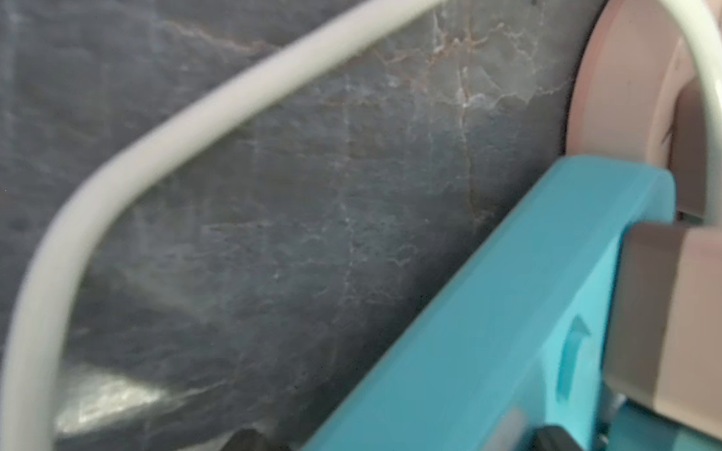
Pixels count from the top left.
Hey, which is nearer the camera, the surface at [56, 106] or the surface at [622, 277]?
surface at [56, 106]
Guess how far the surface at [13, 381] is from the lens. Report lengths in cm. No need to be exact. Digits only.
8
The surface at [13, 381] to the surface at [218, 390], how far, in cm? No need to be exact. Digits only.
4
